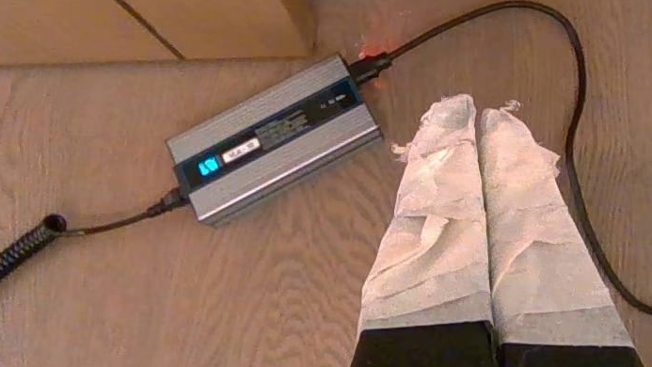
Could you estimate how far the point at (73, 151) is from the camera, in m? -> ~0.810 metres
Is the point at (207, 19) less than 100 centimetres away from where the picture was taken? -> Yep
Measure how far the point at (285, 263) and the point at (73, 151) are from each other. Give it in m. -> ~0.309 metres
